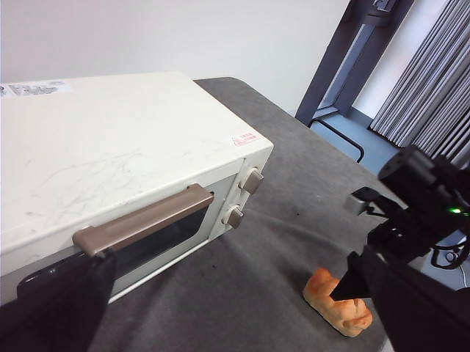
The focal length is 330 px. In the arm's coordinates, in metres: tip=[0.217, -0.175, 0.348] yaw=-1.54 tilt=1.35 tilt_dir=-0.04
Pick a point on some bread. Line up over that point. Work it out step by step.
Bread: pixel (335, 304)
Where the gripper would land: below the image
Gap right in the image ≈ 0.228 m
Gap up in the image ≈ 0.219 m
Image right, in the arm's axes = (cos(yaw), sin(yaw)) = (cos(-1.54), sin(-1.54)) = (0.031, -1.000)
Image up, in the arm's axes = (-sin(yaw), cos(yaw)) = (1.000, 0.031)
Move = gap right × image right + gap up × image up = 0.228 × (0.031, -1.000) + 0.219 × (1.000, 0.031) = (0.226, -0.221) m
New position = tip + move = (0.217, -0.175) + (0.226, -0.221) = (0.443, -0.396) m
Length of the move = √(0.226² + (-0.221)²) = 0.316 m
Already lined up (within 0.02 m)? 0.316 ≥ 0.02, so no
